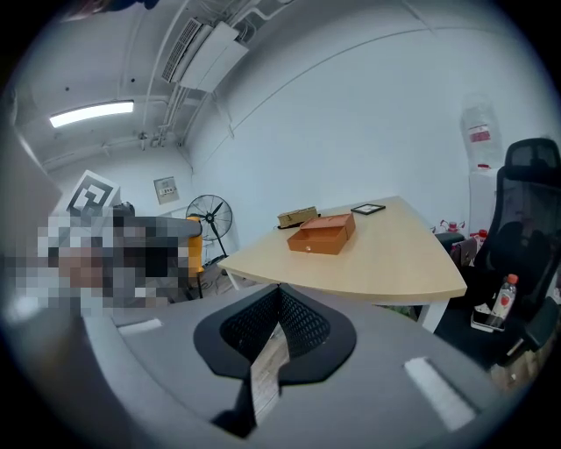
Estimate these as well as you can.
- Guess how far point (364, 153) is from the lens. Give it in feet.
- 3.0ft
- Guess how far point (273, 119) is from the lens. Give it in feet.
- 4.1ft
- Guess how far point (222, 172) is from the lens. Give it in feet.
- 6.8ft
